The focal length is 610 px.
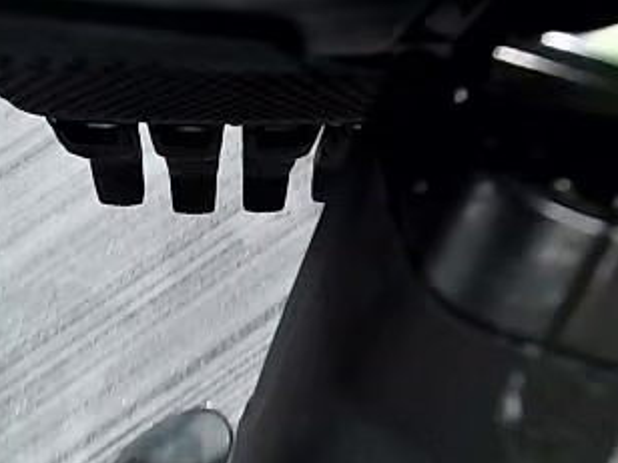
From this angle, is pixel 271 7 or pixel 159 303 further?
pixel 159 303

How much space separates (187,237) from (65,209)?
13.6 centimetres

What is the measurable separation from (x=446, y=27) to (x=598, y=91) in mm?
14

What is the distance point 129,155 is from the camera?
0.140 meters

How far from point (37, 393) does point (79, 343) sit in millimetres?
63

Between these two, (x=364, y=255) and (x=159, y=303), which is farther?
(x=159, y=303)

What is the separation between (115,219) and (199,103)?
574mm

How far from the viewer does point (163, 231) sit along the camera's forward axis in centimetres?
61.9

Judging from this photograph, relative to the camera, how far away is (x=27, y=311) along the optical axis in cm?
58.6

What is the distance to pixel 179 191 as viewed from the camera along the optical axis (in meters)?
0.165

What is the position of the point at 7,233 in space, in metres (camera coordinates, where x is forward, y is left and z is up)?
(0.611, 0.319, -0.001)

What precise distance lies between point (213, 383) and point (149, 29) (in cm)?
55.0

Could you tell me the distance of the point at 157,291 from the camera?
59.8 centimetres

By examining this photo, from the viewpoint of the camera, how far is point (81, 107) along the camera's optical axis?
8.3 centimetres

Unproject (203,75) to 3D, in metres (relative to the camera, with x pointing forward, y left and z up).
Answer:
(0.065, 0.011, 0.016)

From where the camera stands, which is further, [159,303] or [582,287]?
[159,303]

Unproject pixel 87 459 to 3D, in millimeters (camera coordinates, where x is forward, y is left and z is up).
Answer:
(545, 210, -216)

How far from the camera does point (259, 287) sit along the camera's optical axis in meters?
0.605

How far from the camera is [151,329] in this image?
23.06 inches

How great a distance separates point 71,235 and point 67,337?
0.108m

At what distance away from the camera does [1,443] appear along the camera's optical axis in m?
0.545
